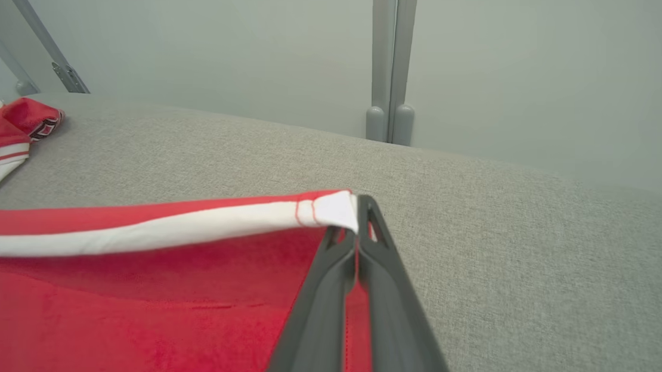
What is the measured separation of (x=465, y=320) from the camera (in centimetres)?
18.3

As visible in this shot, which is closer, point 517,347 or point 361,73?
point 517,347

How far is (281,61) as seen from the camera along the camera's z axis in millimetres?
590

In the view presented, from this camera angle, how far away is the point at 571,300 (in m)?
0.188

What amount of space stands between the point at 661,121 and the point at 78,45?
128.5 cm

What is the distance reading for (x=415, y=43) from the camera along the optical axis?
0.487m

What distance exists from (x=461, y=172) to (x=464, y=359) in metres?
0.170

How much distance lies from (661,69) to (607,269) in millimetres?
402

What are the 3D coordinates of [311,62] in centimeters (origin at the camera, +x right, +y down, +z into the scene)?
(-3.6, -24.2, 56.8)

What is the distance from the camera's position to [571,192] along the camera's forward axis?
10.16 inches

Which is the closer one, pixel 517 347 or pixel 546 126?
pixel 517 347

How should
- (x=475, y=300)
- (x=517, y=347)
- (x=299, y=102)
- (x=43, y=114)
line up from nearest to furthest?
1. (x=517, y=347)
2. (x=475, y=300)
3. (x=43, y=114)
4. (x=299, y=102)

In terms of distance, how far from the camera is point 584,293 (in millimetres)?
191

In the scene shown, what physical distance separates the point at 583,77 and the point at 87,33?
1.073 m

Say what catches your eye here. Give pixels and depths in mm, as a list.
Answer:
- grey post [386,56]: 514 mm
- pale wall [531,56]: 433 mm

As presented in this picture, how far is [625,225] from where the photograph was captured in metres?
0.229

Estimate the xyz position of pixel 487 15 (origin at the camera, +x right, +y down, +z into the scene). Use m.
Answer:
(0.236, -0.258, 0.418)

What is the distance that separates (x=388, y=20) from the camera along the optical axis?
0.471 meters
